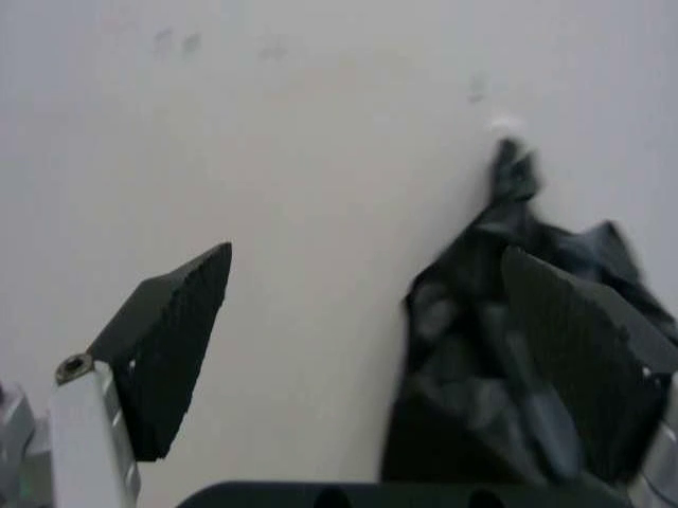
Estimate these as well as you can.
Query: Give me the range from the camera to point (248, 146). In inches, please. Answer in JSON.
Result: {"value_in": 16.3}
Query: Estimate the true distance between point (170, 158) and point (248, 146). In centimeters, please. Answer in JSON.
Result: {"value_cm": 8.9}
